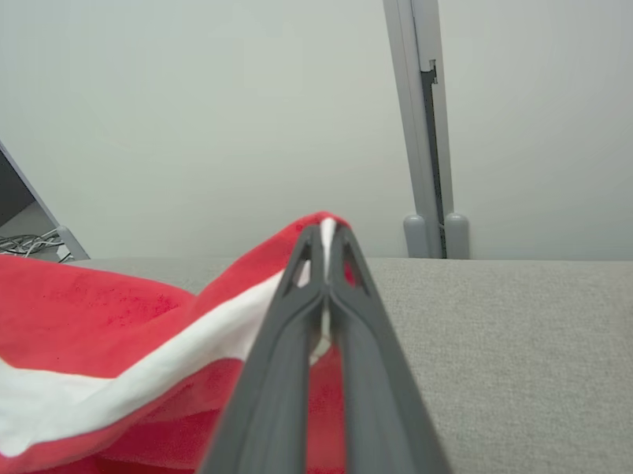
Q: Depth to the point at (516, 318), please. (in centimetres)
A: Estimated at 31.2 centimetres.
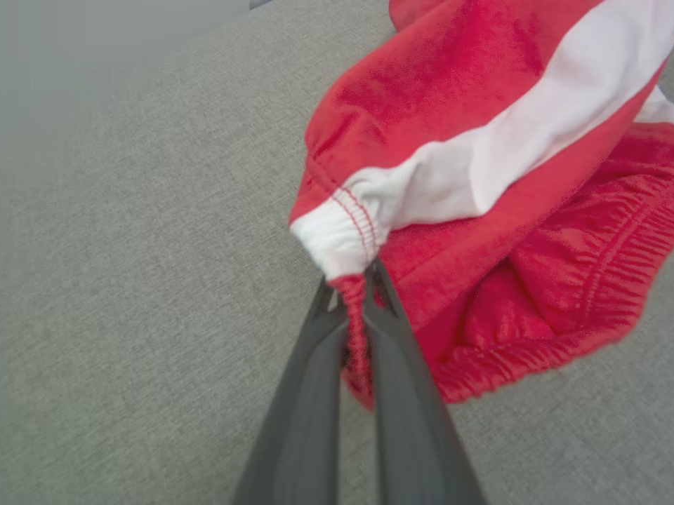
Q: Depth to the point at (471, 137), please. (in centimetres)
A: Estimated at 11.5 centimetres.
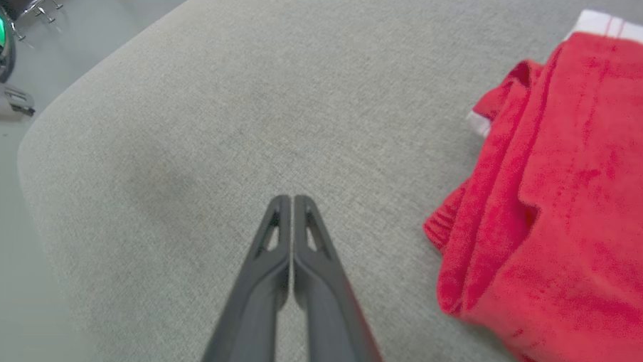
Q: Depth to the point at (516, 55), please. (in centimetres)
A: Estimated at 23.3 centimetres.
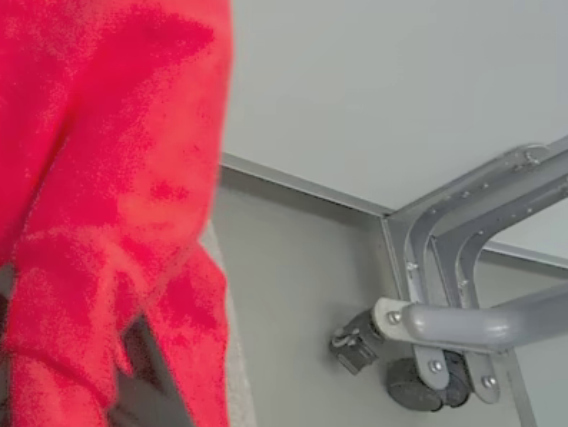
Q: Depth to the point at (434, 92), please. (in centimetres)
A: Estimated at 71.4 centimetres.
